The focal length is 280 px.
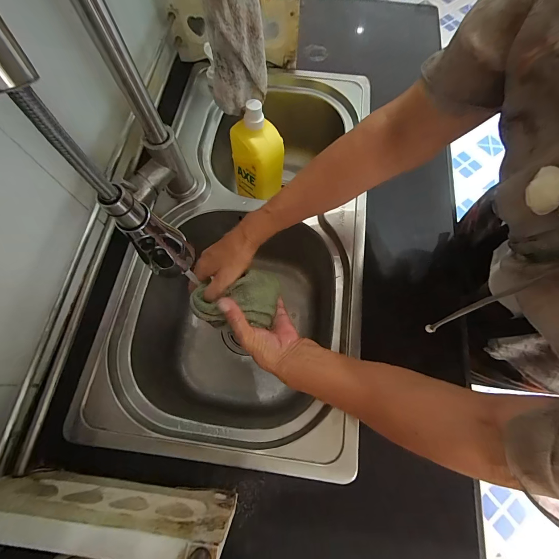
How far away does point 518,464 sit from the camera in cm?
22.0

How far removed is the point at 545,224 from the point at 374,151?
0.606 feet

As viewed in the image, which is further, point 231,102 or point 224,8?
point 231,102

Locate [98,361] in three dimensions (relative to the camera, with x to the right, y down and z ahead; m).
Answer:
(-0.252, 0.114, 0.396)

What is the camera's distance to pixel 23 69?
124 mm

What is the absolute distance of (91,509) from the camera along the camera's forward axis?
26.2 cm

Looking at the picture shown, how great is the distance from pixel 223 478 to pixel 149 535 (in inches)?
4.72

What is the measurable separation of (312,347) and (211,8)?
42.9 cm

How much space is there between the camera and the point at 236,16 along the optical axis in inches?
13.89

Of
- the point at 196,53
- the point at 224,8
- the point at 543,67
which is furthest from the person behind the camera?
the point at 196,53

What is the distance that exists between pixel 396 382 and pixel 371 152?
0.857 feet

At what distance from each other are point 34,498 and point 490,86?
0.554m

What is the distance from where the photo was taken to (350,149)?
1.126ft

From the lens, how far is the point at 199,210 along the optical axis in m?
0.499

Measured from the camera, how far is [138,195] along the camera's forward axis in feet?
1.359

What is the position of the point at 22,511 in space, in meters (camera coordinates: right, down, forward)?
(-0.218, 0.197, 0.242)

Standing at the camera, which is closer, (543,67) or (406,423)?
(543,67)

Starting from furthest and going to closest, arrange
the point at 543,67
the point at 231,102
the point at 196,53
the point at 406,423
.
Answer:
the point at 196,53 > the point at 231,102 > the point at 406,423 > the point at 543,67

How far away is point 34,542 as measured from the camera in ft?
0.750

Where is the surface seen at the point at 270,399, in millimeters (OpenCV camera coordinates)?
(-17, 229, 543)

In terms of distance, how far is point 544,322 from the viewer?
235 mm

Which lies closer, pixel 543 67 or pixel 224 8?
pixel 543 67

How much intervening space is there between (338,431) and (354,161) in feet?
1.111
